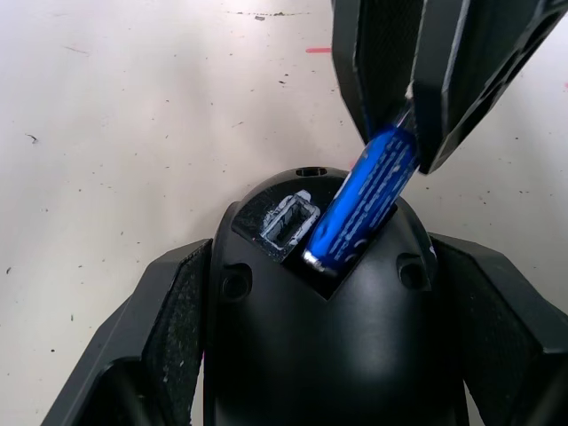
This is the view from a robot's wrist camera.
Prompt: How far apart are the spot at pixel (280, 110) and the spot at pixel (358, 174) in real space, point to point (mm)?
Response: 55 mm.

Prompt: Is the spot at pixel (403, 209) less than 50 mm out from the lens?
Response: No.

Prompt: Give the depth of the spot at pixel (233, 181) relative to the camera. Report lengths in mm.
Response: 119 mm.

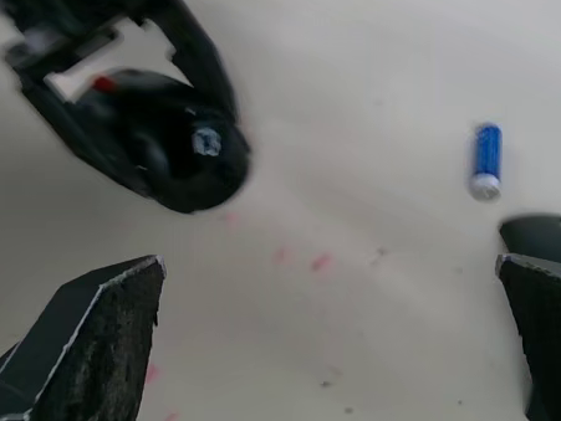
Prompt: How far apart are the spot at pixel (217, 217) and the spot at pixel (95, 101) in real space, point to point (mm)?
Response: 87 mm.

Prompt: Is the spot at pixel (321, 266) less than 110 mm out from the lens?
Response: No.

Prompt: Give the depth of the spot at pixel (470, 134) relative to the camera. Report lengths in mm.
Response: 284 mm.

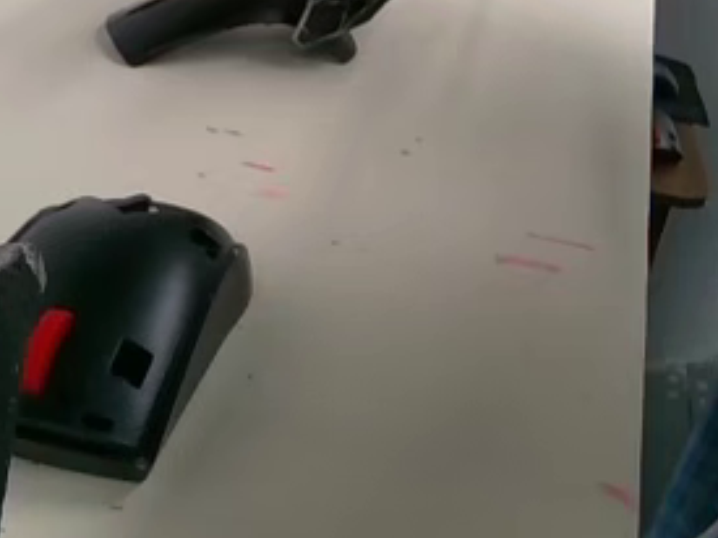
Prompt: How far apart are the spot at pixel (168, 189) and the spot at pixel (142, 306) in real space, point to point (mm)?
Response: 100 mm.

Prompt: Is the spot at pixel (168, 189) less than 200 mm out from the lens?
Response: No.

Prompt: Give the depth of the spot at pixel (385, 518) relative to the camera. Report lengths in mm.
Response: 220 mm.

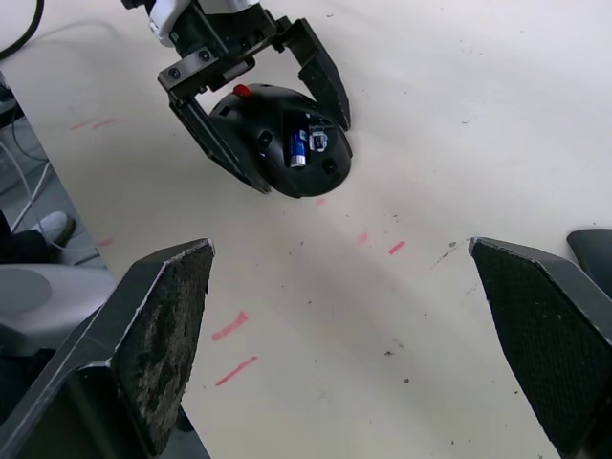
Prompt: How far apart are the spot at pixel (364, 164) and the spot at pixel (213, 58) in real space, point to point (mm)?
Response: 111 mm.

Prompt: Is the spot at pixel (535, 309) less than 60 mm out from the lens?
Response: No.

Prompt: Give the depth of the spot at pixel (213, 58) relative to the camera. Report lengths in mm.
Response: 210 mm.

